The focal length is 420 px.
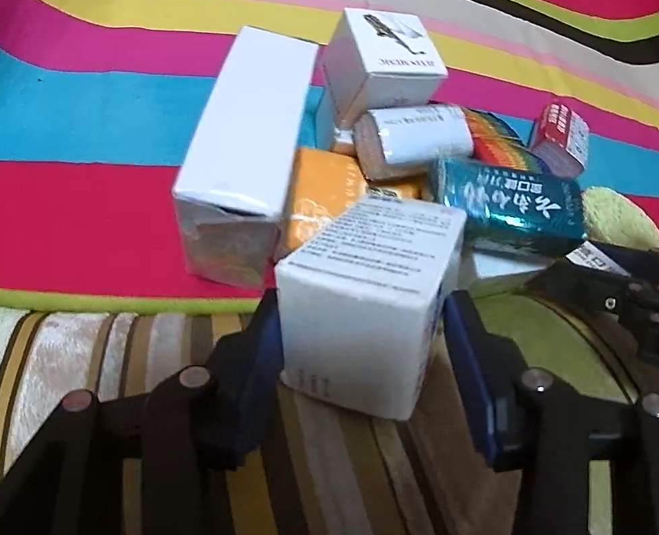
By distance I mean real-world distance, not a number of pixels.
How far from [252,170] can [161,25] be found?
0.173 m

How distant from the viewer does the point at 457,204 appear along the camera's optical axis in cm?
14.7

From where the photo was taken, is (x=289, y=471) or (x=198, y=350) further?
(x=198, y=350)

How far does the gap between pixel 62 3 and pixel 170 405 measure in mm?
248

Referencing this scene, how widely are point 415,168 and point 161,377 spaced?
0.123m

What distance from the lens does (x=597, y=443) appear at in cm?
6.4

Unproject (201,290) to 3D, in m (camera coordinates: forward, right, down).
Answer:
(0.169, -0.053, 0.011)

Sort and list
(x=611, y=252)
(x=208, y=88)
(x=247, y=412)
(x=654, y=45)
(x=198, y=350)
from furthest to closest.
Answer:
(x=654, y=45) > (x=208, y=88) > (x=611, y=252) > (x=198, y=350) > (x=247, y=412)

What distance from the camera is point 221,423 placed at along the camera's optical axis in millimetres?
75

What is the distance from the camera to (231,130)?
125mm

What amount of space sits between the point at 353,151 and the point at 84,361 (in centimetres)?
14.2

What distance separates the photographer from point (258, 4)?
0.810 feet

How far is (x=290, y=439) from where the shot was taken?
0.108 metres

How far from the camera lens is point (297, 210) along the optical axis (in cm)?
16.4

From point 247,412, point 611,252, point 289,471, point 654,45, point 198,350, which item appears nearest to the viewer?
point 247,412

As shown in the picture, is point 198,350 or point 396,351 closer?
point 396,351

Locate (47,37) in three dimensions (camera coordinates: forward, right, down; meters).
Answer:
(0.176, -0.171, -0.123)

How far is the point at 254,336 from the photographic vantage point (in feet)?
0.325

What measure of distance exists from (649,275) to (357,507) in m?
0.181

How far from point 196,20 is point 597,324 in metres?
0.288

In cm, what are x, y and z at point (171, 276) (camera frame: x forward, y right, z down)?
(16.7, -6.6, 0.5)

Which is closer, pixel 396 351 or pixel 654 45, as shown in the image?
pixel 396 351

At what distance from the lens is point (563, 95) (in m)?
0.314
